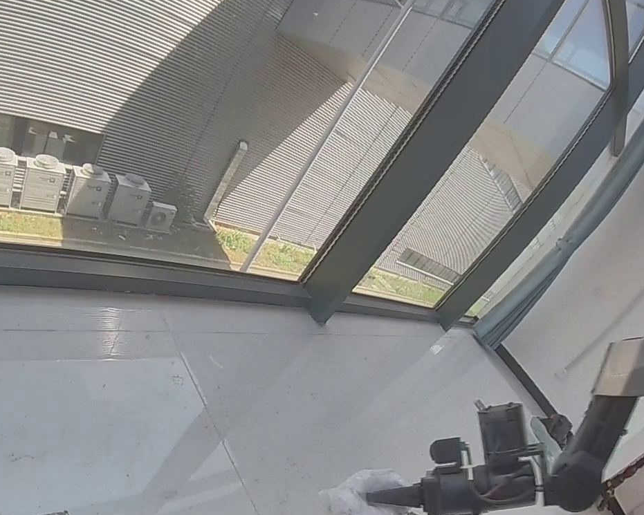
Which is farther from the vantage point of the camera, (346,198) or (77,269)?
(346,198)

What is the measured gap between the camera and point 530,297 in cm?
265.9

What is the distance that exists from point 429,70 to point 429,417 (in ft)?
3.92

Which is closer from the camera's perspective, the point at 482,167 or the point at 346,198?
the point at 346,198

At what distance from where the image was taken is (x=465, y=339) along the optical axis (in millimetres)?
2618

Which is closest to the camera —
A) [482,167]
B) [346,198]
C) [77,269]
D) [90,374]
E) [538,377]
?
[90,374]

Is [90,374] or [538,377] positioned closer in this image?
[90,374]

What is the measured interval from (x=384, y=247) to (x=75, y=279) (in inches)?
37.49

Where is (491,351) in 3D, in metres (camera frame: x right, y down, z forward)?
(1.441, 0.714, 2.924)

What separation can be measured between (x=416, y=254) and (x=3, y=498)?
1813mm

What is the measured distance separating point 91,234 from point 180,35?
48.4cm

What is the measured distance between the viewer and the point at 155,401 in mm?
615

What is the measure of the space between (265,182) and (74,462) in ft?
2.70

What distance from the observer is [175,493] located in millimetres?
482

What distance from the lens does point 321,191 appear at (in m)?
1.16

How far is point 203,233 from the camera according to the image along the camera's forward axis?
3.193 feet

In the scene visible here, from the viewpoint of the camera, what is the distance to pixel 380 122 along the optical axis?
1.14m

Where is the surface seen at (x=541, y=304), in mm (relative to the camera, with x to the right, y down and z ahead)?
(1851, 305, 2904)

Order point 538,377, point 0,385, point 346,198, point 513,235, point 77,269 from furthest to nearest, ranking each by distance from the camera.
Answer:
1. point 538,377
2. point 513,235
3. point 346,198
4. point 77,269
5. point 0,385

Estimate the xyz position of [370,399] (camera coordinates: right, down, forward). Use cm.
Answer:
(17.3, 45.4, 113.5)

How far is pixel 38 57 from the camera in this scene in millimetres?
487

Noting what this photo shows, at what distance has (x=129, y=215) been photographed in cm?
79.3

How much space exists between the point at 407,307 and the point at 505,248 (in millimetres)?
760
